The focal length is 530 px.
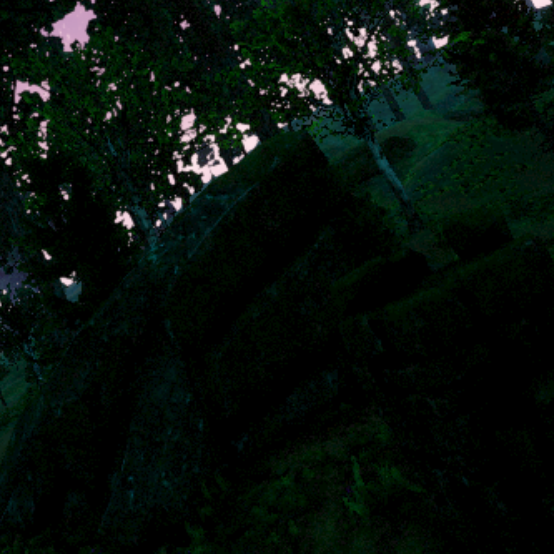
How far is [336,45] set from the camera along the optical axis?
59.9ft

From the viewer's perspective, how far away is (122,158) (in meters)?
28.5

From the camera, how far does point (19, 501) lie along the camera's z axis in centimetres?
885

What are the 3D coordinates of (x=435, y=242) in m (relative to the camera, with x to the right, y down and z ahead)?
(3.78, -0.98, 13.95)

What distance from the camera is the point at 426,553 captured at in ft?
14.6

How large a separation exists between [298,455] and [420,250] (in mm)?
8327

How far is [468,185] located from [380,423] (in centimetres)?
2655

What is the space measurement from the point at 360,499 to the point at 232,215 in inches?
176

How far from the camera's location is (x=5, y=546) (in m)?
7.80

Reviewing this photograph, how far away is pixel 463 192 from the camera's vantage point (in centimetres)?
3119

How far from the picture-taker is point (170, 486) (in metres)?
7.47

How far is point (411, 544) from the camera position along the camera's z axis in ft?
15.2

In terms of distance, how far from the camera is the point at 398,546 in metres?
4.71

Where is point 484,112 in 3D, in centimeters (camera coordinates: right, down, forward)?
(987, -822, 2709)

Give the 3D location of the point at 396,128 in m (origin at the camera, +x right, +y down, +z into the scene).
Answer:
(10.44, -13.70, 49.19)
